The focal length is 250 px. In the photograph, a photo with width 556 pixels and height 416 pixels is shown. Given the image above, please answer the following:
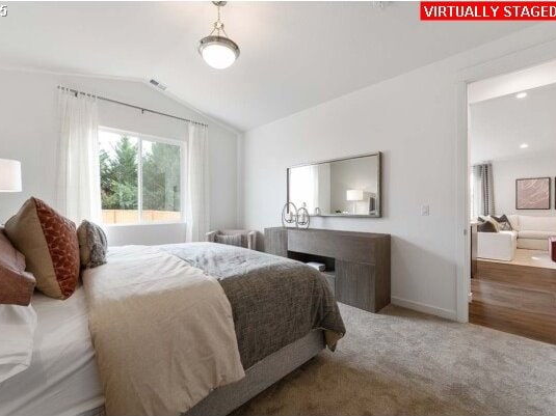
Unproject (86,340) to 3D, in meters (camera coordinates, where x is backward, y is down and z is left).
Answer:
(-0.84, 0.46, 0.66)

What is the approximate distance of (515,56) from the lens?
6.85 ft

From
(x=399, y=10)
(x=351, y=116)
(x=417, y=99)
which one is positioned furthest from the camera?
(x=351, y=116)

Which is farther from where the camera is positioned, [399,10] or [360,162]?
[360,162]

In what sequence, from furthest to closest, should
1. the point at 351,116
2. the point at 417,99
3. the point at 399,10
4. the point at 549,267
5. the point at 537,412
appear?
1. the point at 549,267
2. the point at 351,116
3. the point at 417,99
4. the point at 399,10
5. the point at 537,412

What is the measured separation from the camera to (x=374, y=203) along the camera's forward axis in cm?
295

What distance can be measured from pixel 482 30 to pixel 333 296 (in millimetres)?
2495

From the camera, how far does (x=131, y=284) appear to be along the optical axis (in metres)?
1.12

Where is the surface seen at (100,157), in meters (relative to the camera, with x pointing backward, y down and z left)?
(-3.34, -0.69, 2.43)

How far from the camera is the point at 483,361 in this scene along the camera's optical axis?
1742 mm

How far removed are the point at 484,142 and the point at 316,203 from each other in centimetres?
522

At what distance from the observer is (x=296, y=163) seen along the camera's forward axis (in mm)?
3842

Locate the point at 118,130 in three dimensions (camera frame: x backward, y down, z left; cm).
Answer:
(-347, -110, 225)

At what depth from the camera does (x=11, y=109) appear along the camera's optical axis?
8.98ft

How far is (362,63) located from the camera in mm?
2674

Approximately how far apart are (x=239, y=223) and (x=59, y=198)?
2700 millimetres

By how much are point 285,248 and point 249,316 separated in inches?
87.9

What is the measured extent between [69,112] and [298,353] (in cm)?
371

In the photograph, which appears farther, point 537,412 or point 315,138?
point 315,138

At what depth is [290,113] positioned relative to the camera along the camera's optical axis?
12.7 ft

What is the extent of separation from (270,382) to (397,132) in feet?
8.68

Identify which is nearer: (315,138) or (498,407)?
(498,407)

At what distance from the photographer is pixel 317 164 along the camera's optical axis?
352 cm
